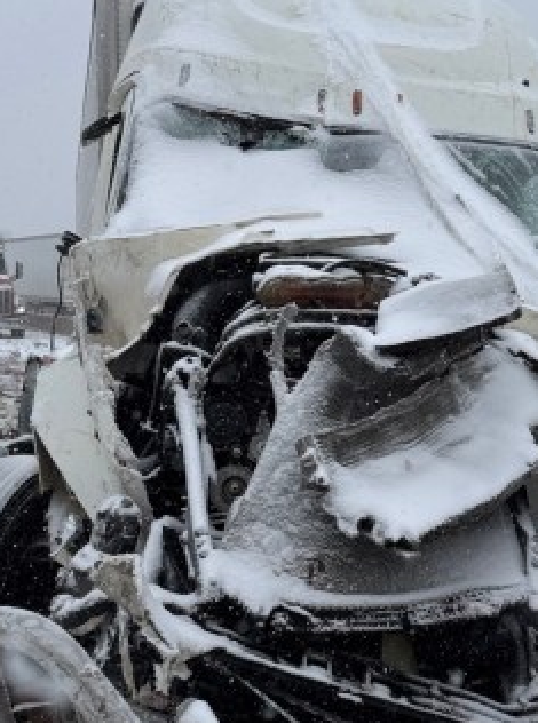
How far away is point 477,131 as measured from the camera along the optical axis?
4631 millimetres

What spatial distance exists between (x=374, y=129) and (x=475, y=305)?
1.96 metres

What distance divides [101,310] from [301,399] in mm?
1579

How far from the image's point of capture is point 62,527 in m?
3.42

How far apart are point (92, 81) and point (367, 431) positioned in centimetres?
436

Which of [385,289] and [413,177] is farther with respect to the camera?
[413,177]

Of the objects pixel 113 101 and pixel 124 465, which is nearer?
pixel 124 465

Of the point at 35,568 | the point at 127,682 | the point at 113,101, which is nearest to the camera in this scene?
the point at 127,682

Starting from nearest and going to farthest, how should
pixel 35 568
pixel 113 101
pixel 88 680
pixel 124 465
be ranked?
pixel 88 680 → pixel 124 465 → pixel 35 568 → pixel 113 101

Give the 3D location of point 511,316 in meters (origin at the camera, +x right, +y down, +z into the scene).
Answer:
(0.62, -0.11, 2.56)

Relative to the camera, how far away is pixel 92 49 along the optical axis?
20.1 ft

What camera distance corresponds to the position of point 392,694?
2.46m

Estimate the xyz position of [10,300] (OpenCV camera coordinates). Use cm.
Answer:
(-671, -156, 2608)

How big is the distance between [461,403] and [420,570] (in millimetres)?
470

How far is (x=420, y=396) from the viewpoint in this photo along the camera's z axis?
2.66 m

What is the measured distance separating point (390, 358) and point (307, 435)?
0.29 m

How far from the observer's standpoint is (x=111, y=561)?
236 centimetres

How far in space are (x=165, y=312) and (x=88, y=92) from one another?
344cm

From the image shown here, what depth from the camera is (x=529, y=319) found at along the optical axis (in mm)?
3210

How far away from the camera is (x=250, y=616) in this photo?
238 cm

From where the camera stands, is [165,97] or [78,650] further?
[165,97]

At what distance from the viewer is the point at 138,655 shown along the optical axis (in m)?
2.73

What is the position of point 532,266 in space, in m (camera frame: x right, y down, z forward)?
(1.03, -0.37, 3.93)
